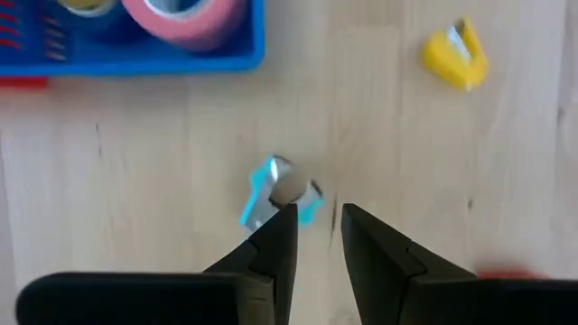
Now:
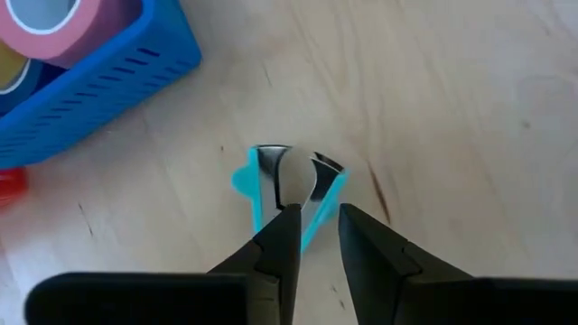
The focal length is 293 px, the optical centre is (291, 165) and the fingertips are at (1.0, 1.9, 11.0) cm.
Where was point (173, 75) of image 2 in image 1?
[233, 73]
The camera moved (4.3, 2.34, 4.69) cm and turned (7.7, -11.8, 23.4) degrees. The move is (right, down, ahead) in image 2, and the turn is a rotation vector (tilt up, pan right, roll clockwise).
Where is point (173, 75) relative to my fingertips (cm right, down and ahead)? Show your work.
Match in image 1: (233, 73)
Lens distortion: small
With the camera's turn undone = (233, 73) rotated by (-7.7, 11.8, -23.4) degrees = (271, 133)
Disparity in x = 271 - 173 = 98 px
Pixels from centre = 271 - 291 = -20 px
Depth = (focal length · move right - pixels from centre · move ahead) / disparity = (293 · 4.3 - (-20) · 4.69) / 98 = (1259.9 - (-93.8)) / 98 = 1353.7 / 98 = 13.8 cm
Right of the camera = (x - centre x) · depth / focal length = (173 - 291) · 13.8 / 293 = -5.6 cm
Down from the camera = (y - centre y) · depth / focal length = (75 - 165) · 13.8 / 293 = -4.2 cm
Offset = (right, down, depth) - fingertips = (-5.6, -4.2, 13.8) - (1.0, 1.9, 11.0) = (-6.6, -6.1, 2.8) cm
Would the fingertips close on that exact spot? no
